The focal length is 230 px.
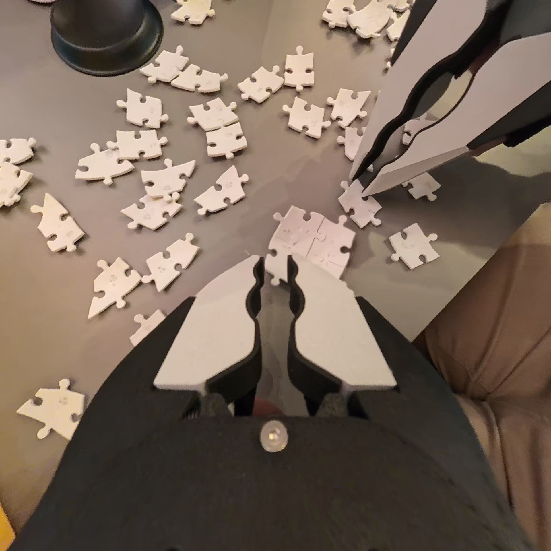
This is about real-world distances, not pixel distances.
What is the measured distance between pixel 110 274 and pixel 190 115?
5.49 inches

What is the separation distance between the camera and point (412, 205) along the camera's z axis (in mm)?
180

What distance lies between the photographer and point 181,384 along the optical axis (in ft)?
0.206

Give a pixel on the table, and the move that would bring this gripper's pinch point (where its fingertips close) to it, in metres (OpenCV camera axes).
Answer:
(268, 167), offset (-0.006, -0.075, 0.039)

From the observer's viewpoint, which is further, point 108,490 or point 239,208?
point 239,208

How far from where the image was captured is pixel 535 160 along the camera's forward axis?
7.48 inches

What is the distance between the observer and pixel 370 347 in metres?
0.073

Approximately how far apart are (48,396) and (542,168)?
0.399 meters

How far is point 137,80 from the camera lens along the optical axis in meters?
0.191

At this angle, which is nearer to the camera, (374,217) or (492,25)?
(492,25)

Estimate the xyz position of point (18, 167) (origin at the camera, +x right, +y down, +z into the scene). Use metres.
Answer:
(-0.194, -0.082, 0.175)

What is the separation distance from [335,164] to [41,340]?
243 mm

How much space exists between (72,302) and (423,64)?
255mm

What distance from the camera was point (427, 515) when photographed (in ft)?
0.128

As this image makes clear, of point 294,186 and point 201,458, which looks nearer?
point 201,458

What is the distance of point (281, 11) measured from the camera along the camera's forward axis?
0.209m

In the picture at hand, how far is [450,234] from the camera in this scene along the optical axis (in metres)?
0.177

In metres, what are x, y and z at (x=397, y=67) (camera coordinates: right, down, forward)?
(0.068, -0.116, 0.129)
